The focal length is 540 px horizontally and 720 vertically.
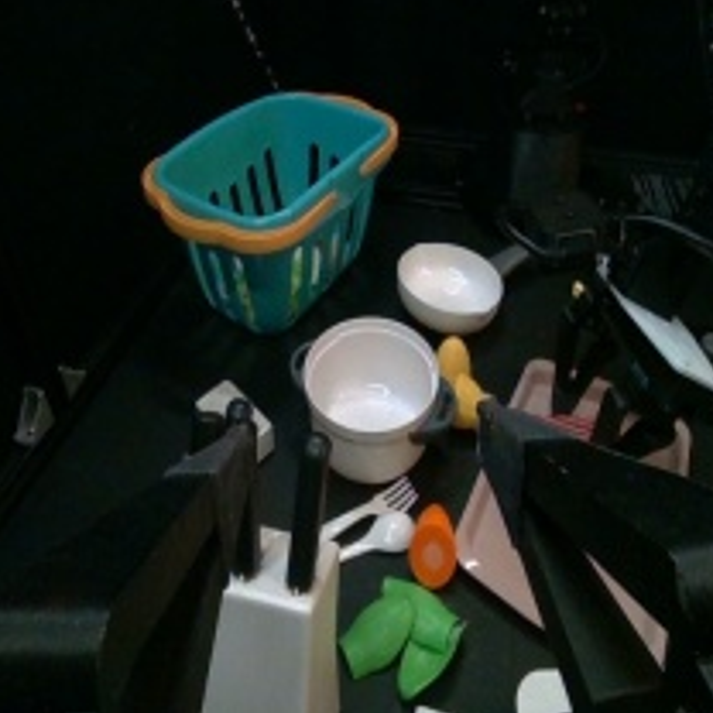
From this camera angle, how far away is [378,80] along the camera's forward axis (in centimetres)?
89.7

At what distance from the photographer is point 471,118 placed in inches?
34.81

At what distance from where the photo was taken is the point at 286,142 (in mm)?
731

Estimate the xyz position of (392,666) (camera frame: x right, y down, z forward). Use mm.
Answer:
(26, 166, 382)

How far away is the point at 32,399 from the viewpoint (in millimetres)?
529

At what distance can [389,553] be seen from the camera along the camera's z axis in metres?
0.443

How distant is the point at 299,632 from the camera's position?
248mm

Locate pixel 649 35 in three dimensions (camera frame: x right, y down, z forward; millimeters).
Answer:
(427, -351, 775)

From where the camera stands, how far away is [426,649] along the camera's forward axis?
380mm

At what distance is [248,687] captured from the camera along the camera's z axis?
0.856 ft

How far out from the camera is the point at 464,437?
1.701 feet

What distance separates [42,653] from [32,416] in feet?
1.811

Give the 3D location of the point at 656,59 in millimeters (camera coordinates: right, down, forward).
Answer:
(443, -329, 787)
